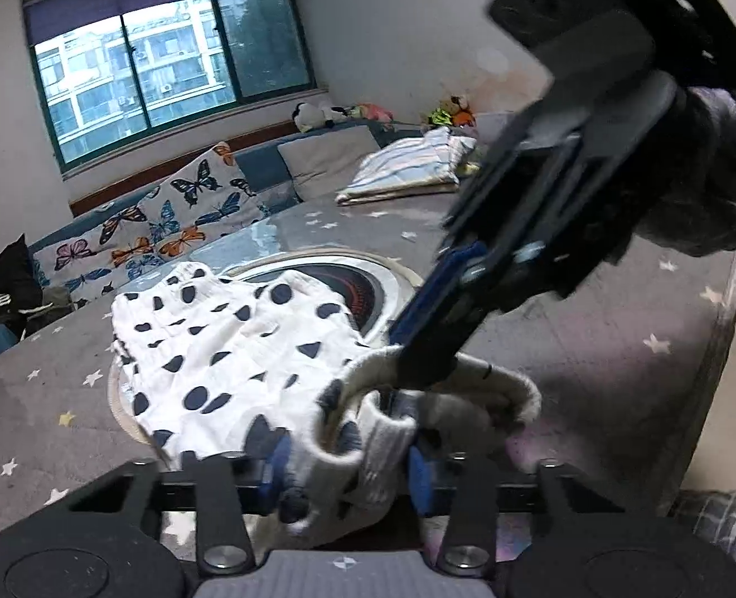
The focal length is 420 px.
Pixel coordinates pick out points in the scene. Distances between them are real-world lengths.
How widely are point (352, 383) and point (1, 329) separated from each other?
156.7cm

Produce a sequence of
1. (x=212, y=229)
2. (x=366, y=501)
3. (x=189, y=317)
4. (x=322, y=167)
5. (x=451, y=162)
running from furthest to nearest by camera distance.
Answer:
(x=322, y=167) → (x=212, y=229) → (x=451, y=162) → (x=189, y=317) → (x=366, y=501)

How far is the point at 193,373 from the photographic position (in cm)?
30.0

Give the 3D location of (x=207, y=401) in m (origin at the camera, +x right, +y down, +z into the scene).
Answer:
(-0.107, 0.068, 0.257)

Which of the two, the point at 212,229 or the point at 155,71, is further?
the point at 155,71

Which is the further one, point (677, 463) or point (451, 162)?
point (451, 162)

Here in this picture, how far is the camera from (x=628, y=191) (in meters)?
0.100

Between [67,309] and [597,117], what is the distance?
1.708 m

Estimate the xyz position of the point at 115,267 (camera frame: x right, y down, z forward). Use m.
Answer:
(-1.106, -0.160, 1.580)

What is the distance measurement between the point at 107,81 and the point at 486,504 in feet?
10.215

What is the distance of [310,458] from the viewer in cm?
12.8

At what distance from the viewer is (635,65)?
110 millimetres

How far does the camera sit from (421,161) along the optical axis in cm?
65.5

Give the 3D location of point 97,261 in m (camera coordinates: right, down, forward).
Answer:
(-1.207, -0.194, 1.571)

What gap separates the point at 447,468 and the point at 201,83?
3151 mm

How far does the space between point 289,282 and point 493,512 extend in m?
0.309

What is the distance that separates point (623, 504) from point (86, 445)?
33.6 cm

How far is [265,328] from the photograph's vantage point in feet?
1.086

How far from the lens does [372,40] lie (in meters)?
2.388

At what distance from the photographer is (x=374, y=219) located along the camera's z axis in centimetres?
57.9

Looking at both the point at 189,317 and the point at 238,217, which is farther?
the point at 238,217

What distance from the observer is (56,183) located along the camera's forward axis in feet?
5.357

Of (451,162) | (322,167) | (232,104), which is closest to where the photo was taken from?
(451,162)
